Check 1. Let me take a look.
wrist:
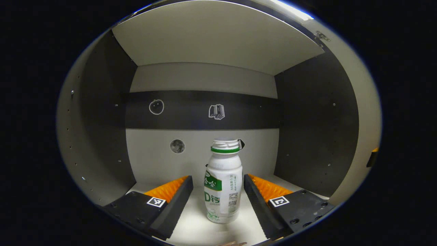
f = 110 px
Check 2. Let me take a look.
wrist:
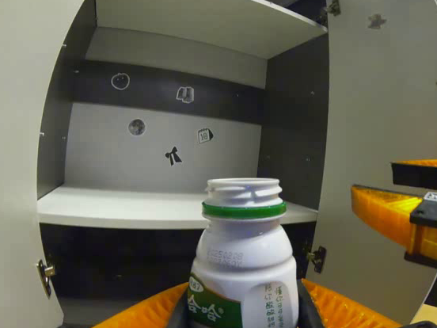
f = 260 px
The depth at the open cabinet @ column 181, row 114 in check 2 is 0.587 metres.
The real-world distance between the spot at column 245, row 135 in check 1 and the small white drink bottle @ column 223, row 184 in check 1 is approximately 0.196 metres.
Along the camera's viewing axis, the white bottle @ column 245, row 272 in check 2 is 0.094 metres out.
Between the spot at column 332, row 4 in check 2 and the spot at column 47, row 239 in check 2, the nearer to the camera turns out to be the spot at column 47, row 239 in check 2.
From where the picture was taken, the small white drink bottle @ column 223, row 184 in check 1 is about 0.120 metres away.
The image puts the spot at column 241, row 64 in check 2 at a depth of 0.635 metres.
